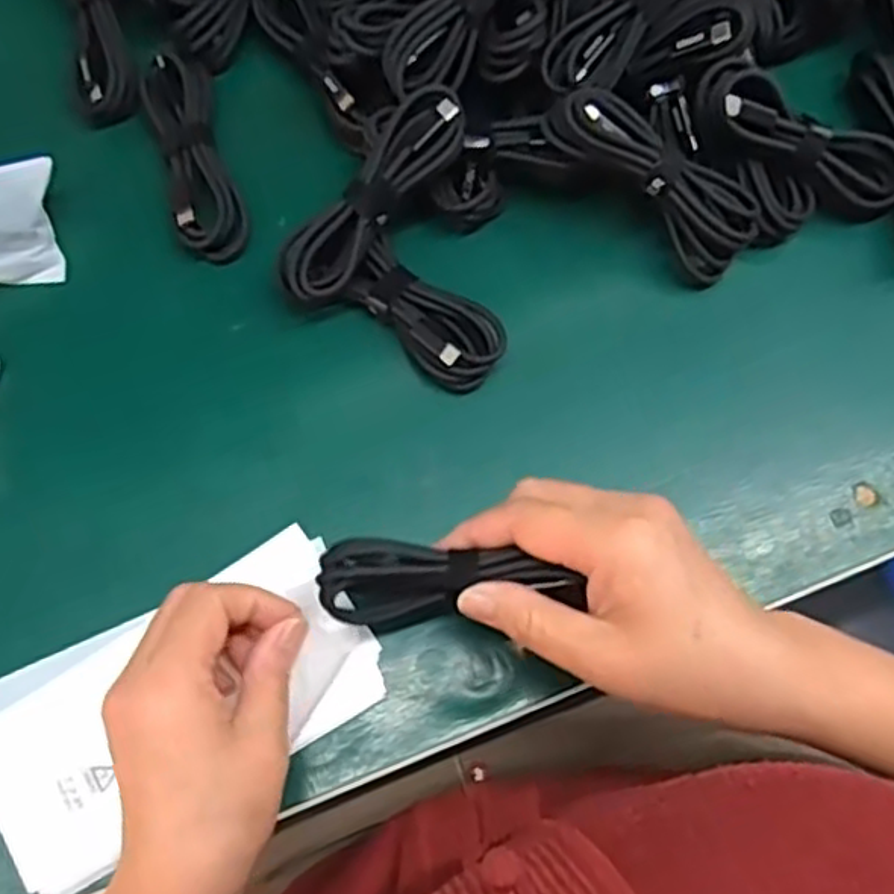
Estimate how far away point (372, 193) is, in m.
0.389
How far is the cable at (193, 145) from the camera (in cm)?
43.7
